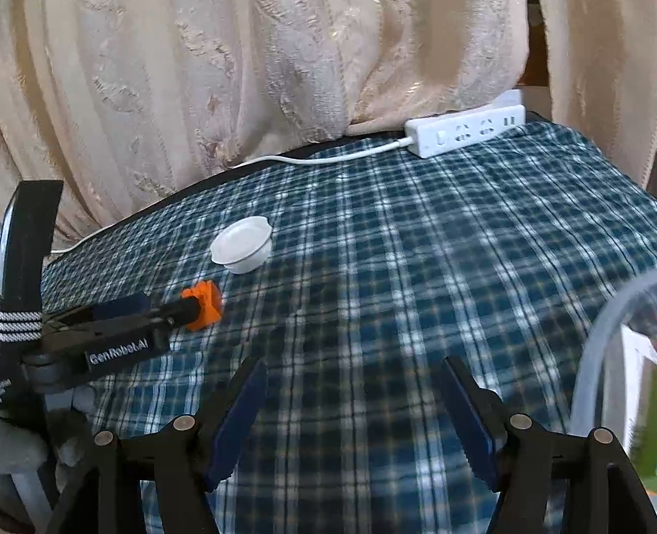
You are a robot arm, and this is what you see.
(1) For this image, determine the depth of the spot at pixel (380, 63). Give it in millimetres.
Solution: 359 mm
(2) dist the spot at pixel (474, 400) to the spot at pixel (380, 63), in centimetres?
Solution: 43.4 cm
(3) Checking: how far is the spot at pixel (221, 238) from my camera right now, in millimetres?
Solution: 289 mm
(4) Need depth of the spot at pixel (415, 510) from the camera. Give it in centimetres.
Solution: 10.7 cm
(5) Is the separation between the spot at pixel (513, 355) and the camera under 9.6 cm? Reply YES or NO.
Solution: NO
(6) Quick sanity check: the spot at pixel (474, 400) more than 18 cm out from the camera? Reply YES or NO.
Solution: NO
